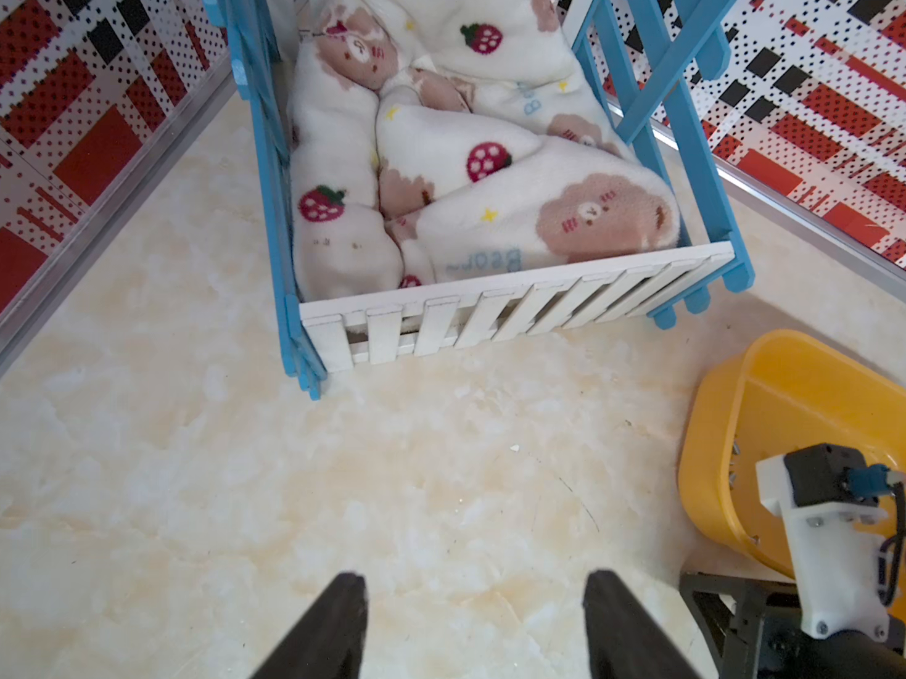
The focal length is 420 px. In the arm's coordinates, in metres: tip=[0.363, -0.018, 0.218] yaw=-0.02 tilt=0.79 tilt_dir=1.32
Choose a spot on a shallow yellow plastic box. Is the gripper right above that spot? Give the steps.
Shallow yellow plastic box: at (792, 395)
Where the gripper would land: (405, 528)
Gap right in the image: about 0.333 m
Gap up in the image: about 0.098 m
Image right, in the arm's axes = (cos(yaw), sin(yaw)) = (cos(-0.02), sin(-0.02)) = (1.000, -0.020)
Image up, in the arm's axes = (-sin(yaw), cos(yaw)) = (0.020, 1.000)
Move = gap right * image right + gap up * image up = 0.333 * (1.000, -0.020) + 0.098 * (0.020, 1.000) = (0.335, 0.091) m
Target = tip + move = (0.363, -0.018) + (0.335, 0.091) = (0.698, 0.073) m
Length of the move = sqrt(0.335^2 + 0.091^2) = 0.347 m
Lined up (within 0.02 m)? 0.347 >= 0.02, so no
